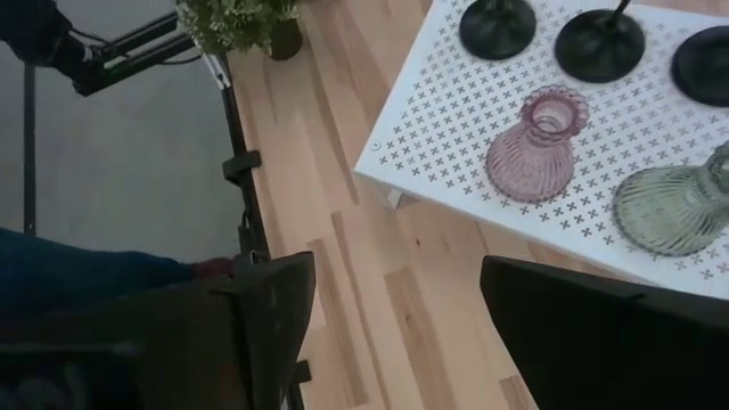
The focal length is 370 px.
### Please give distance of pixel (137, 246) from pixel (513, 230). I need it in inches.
~68.5 inches

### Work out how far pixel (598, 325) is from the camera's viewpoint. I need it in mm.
68 millimeters, roughly.

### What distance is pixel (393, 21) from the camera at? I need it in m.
Depth: 0.565 meters.

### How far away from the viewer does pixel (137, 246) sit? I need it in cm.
It's 161.9 centimeters away.

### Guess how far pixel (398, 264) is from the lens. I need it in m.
About 0.470 meters from the camera.

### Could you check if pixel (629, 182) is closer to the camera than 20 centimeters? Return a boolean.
false

